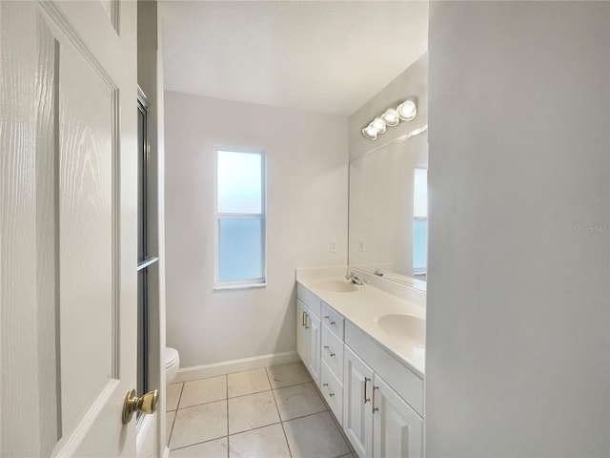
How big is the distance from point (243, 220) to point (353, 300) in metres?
1.29

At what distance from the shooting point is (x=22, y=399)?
0.29 meters

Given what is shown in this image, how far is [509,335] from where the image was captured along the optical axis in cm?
53

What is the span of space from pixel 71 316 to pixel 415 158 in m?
1.93

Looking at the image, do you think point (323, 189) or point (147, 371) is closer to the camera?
point (147, 371)

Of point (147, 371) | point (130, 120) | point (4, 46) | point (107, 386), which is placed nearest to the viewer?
point (4, 46)

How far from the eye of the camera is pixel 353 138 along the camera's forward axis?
2.53 metres

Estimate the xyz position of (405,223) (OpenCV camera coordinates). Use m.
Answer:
(0.78, -0.04, 1.90)

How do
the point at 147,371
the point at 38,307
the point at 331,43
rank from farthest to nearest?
the point at 331,43 → the point at 147,371 → the point at 38,307

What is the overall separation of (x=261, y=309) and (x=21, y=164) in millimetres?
2249

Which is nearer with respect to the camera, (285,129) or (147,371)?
(147,371)

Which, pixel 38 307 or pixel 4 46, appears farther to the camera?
pixel 38 307

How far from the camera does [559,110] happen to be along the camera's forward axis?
46 centimetres

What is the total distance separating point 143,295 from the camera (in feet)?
4.09

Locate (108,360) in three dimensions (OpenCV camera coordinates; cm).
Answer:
(-42, 28, 52)

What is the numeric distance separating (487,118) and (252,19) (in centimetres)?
142

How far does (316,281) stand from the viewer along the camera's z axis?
2.41m

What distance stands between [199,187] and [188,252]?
0.58 m

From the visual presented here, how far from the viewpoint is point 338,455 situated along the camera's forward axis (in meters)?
1.47

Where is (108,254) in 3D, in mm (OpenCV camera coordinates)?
(-423, 54, 526)

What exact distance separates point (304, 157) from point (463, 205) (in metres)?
1.98

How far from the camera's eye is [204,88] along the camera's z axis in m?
2.05

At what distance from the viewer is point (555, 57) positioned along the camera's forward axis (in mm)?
462
